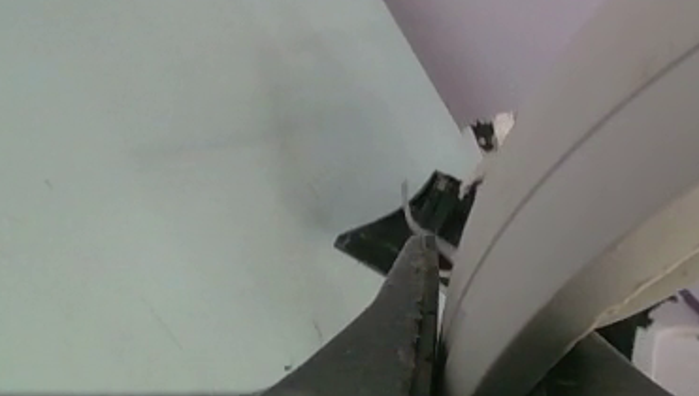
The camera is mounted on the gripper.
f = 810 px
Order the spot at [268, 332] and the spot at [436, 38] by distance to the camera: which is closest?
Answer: the spot at [268, 332]
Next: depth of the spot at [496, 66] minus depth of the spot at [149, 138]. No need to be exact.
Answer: 23 cm
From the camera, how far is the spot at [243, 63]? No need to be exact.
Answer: 85 cm
